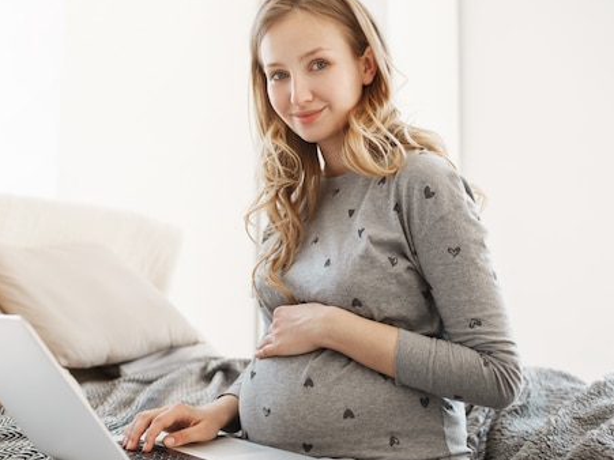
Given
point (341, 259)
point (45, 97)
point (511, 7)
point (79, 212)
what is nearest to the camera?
point (341, 259)

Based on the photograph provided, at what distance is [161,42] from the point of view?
2.94m

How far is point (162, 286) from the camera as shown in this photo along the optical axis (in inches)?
90.5

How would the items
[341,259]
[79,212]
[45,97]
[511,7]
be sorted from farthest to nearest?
[511,7]
[45,97]
[79,212]
[341,259]

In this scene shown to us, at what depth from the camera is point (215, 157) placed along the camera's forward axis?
3.15 meters

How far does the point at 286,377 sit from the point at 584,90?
2.24m

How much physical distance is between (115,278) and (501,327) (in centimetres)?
121

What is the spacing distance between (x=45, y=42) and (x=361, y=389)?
6.61 ft

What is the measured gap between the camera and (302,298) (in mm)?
1086

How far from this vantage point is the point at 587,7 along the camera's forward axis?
2914mm

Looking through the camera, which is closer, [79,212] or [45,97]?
[79,212]

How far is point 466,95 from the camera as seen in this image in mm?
3169

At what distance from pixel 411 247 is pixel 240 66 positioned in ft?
7.85

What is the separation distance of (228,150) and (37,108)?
2.75 feet

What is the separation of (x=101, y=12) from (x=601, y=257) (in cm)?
189

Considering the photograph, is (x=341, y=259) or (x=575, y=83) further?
(x=575, y=83)

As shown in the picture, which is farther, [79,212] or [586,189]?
[586,189]

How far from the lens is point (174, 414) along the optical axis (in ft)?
3.37

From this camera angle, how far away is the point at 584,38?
291cm

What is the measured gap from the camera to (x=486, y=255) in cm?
97

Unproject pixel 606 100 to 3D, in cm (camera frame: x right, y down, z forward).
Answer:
(103, -45, 285)

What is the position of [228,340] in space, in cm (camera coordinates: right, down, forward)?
(-31, 43, 315)

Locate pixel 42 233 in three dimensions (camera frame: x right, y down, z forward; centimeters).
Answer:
(-66, 1, 200)
